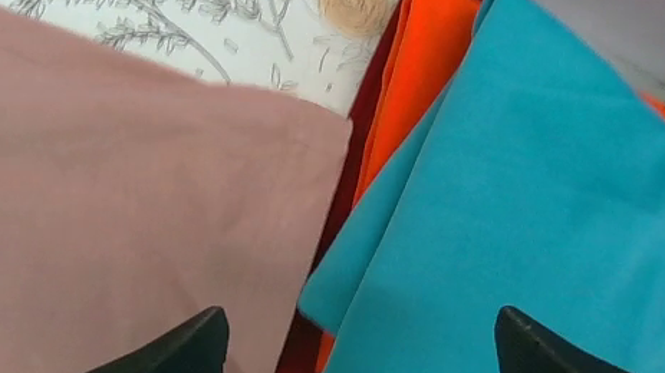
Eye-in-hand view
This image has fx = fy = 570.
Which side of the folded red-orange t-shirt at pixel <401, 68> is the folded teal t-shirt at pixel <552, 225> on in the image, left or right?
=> right
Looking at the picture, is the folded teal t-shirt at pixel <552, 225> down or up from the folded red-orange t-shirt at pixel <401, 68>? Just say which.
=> down
